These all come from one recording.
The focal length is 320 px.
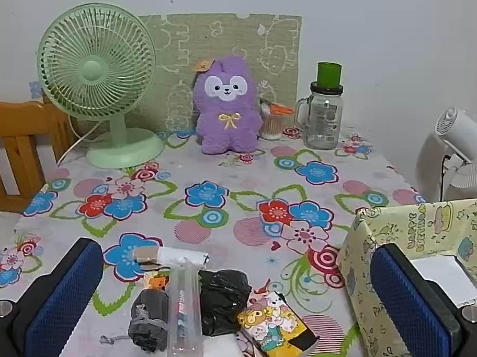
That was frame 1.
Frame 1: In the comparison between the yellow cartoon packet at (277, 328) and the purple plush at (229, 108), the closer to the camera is the yellow cartoon packet.
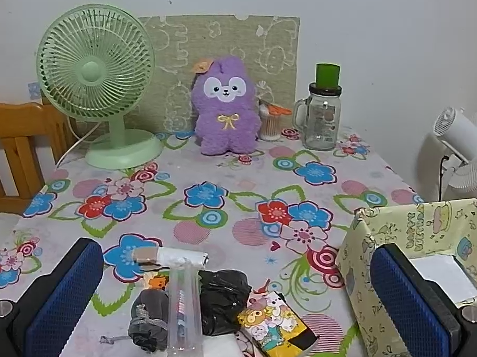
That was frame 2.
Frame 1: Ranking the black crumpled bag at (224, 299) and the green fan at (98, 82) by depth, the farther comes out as the green fan.
